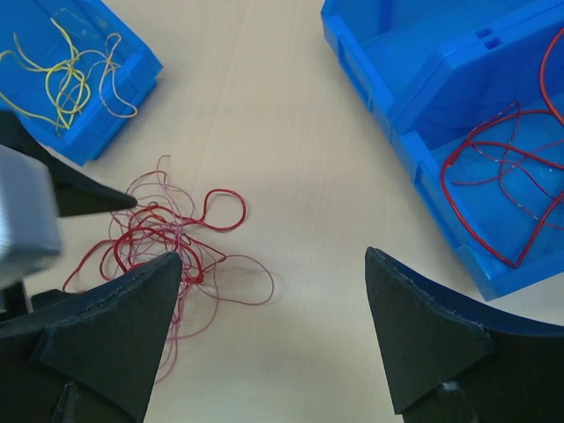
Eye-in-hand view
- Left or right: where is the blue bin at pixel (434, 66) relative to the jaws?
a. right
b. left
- a
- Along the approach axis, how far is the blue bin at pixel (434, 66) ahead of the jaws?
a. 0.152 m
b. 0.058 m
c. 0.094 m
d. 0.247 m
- a
